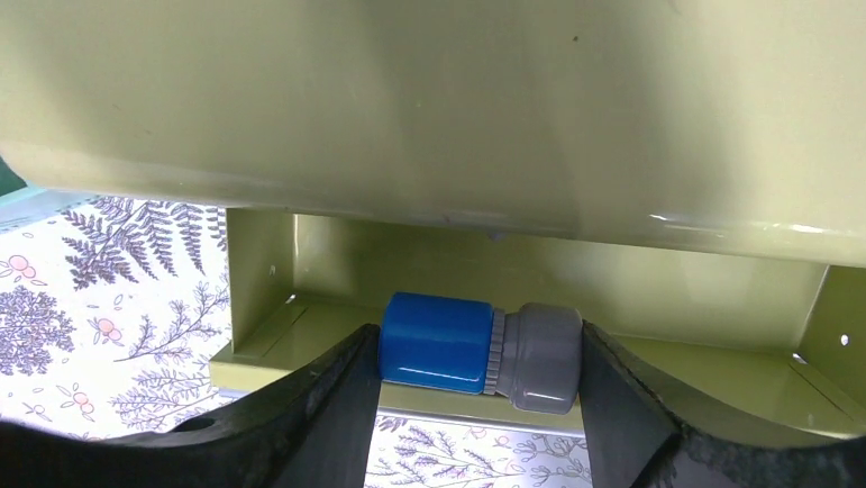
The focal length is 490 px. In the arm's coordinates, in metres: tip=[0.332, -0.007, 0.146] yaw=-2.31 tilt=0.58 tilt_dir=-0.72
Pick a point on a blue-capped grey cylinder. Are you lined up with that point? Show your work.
Blue-capped grey cylinder: at (449, 343)
Going straight down, the gripper lands at: (478, 335)
Offset right in the image ≈ -0.007 m
Offset up in the image ≈ 0.003 m
Image right, in the arm's axes = (cos(yaw), sin(yaw)) = (cos(-2.31), sin(-2.31)) = (-0.674, -0.739)
Image up, in the arm's axes = (-sin(yaw), cos(yaw)) = (0.739, -0.674)
Move = offset right · image right + offset up · image up = -0.007 · (-0.674, -0.739) + 0.003 · (0.739, -0.674) = (0.007, 0.003) m
New position = tip + move = (0.332, -0.007) + (0.007, 0.003) = (0.339, -0.004) m
Distance to move = √(0.007² + 0.003²) = 0.008 m
Lined up (within 0.02 m)? 0.008 < 0.02, so yes
